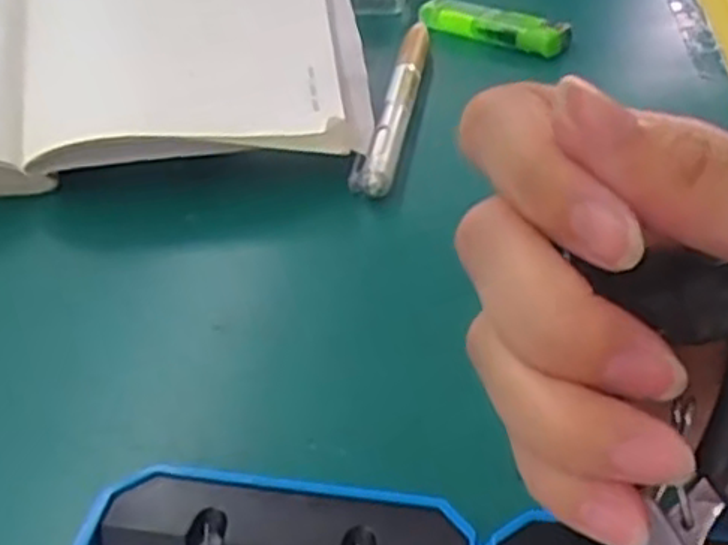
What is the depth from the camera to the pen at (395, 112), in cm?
35.8
